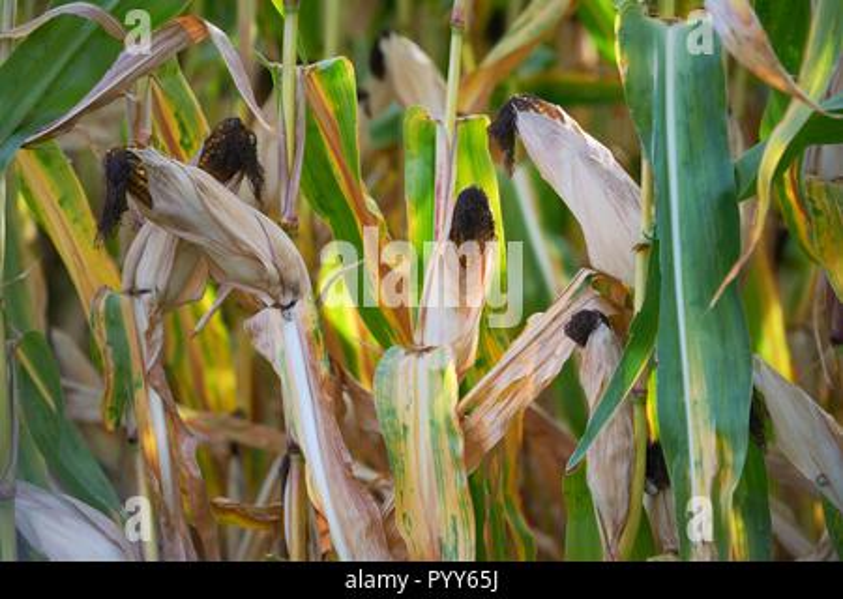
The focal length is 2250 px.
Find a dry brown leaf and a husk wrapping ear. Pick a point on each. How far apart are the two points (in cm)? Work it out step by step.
Dry brown leaf: pixel (523, 371), depth ≈ 192.4 cm
Husk wrapping ear: pixel (609, 440), depth ≈ 190.4 cm
Offset across the image ≈ 9.2 cm
Depth offset = 192.4 - 190.4 = 2.0 cm
Straight-line distance = √(offset across the image² + depth offset²) = √(9.2² + 2.0²) = 9.4 cm
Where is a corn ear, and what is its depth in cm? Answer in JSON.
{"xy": [577, 180], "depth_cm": 192.6}
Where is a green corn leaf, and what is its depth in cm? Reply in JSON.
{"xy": [343, 182], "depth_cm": 202.7}
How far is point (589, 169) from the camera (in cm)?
191.9
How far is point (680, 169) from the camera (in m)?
1.810
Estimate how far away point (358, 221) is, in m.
2.032
